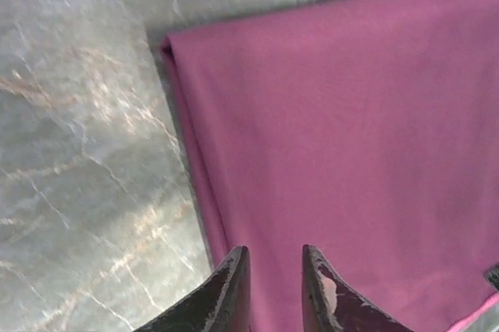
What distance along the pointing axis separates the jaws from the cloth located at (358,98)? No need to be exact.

0.09m

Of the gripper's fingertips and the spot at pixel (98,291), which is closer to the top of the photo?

the gripper's fingertips

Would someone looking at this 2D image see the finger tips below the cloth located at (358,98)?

yes

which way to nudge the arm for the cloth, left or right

right

